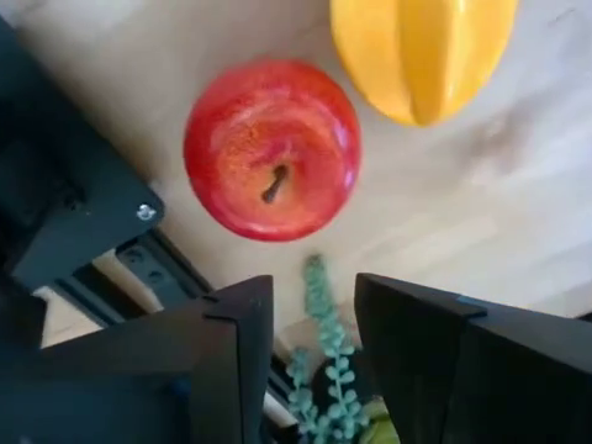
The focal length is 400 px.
(1) Tell me the distance from the camera to the red round fruit at column 270, row 148.
Solution: It's 155mm away.
(2) Less than 310mm between the lens and the yellow ribbed pepper at column 424, row 51?
Solution: Yes
(3) the depth at the spot at pixel column 526, row 338?
Solution: Somewhere near 55mm.
(4) Does the spot at pixel column 232, row 63 sit beyond the 400mm mark from the camera?
Solution: No
(5) I'm wondering how far the spot at pixel column 461, row 416 is from the spot at pixel column 459, row 41.
Solution: About 137mm.
(6) What's the camera depth reading for the spot at pixel column 548, row 109?
Solution: 248mm.
(7) What's the depth of the spot at pixel column 300, row 186 in this frame?
Solution: The camera is 165mm from the spot at pixel column 300, row 186.
(8) I'd like to know which is nearer the camera: the spot at pixel column 246, row 99 or the spot at pixel column 461, row 416.
Solution: Pretty sure it's the spot at pixel column 461, row 416.
